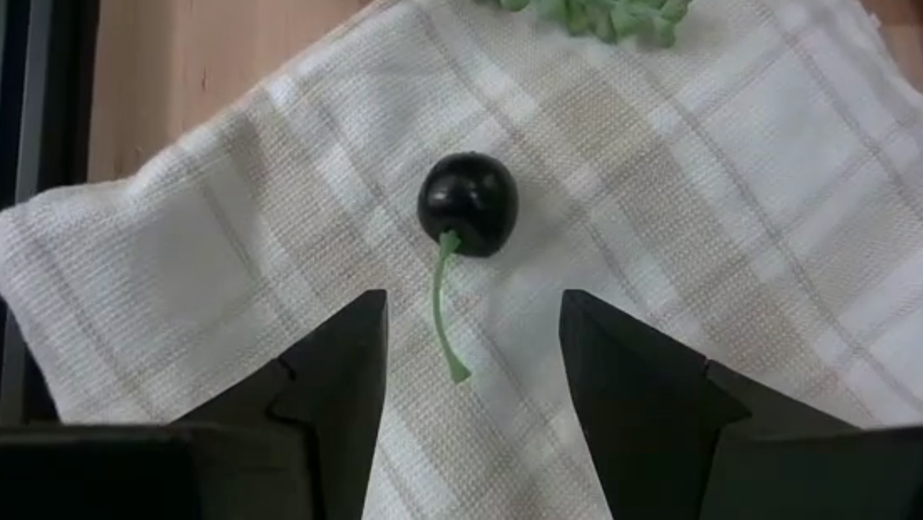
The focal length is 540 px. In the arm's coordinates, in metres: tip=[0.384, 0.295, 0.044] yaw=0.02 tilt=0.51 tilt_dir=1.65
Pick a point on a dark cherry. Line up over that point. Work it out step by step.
Dark cherry: pixel (467, 198)
Where the gripper would land: (479, 316)
Gap right in the picture ≈ -0.002 m
Gap up in the picture ≈ 0.027 m
Picture right, in the arm's axes = (cos(yaw), sin(yaw)) = (cos(0.02), sin(0.02)) = (1.000, 0.020)
Picture up, in the arm's axes = (-sin(yaw), cos(yaw)) = (-0.020, 1.000)
Move = gap right · picture right + gap up · picture up = -0.002 · (1.000, 0.020) + 0.027 · (-0.020, 1.000) = (-0.003, 0.027) m
Target = tip + move = (0.384, 0.295) + (-0.003, 0.027) = (0.381, 0.322) m
Length of the move = √((-0.003)² + 0.027²) = 0.027 m
Lined up before the move (within 0.02 m)? 0.027 ≥ 0.02, so no
